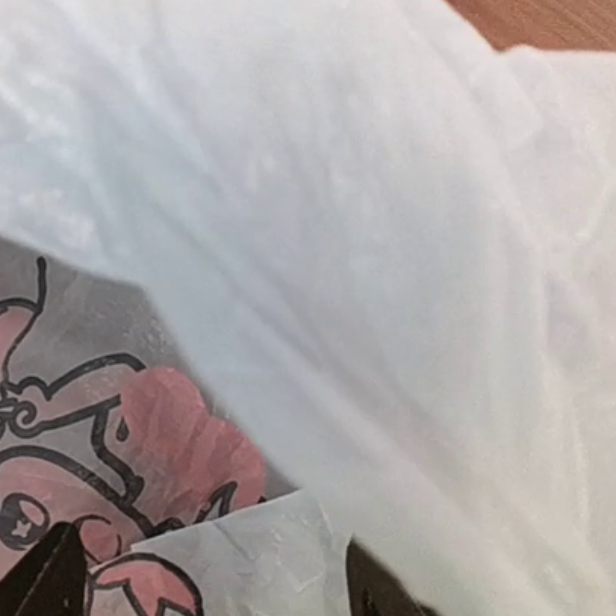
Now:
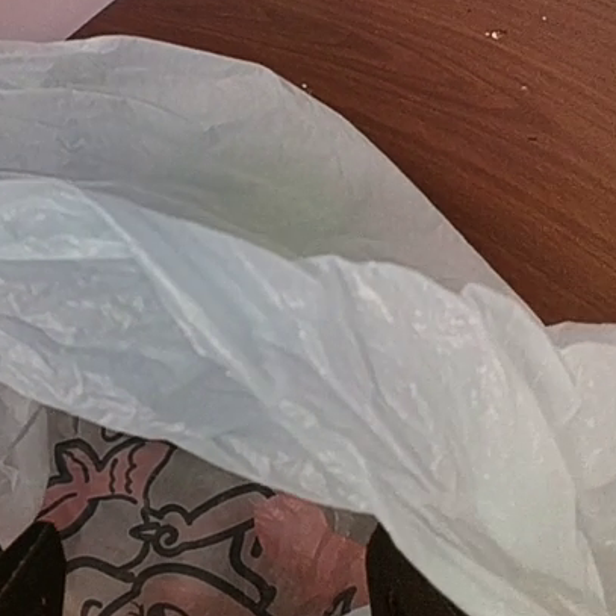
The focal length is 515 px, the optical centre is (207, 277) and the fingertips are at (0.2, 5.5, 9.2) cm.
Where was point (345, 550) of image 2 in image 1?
[224, 436]
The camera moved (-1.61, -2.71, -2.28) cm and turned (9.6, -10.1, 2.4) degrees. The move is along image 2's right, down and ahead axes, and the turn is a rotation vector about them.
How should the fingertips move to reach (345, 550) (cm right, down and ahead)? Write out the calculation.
Same point in image 1: (224, 436)
Lens distortion: too large to triangulate
Estimated depth: about 15.8 cm
Right of the camera: about 4.8 cm
Down from the camera: about 9.6 cm
Offset = (right, down, depth) - fingertips = (4.8, 9.6, 15.8) - (0.2, 5.5, 9.2) = (4.6, 4.1, 6.6) cm
Would the fingertips close on that exact spot? no
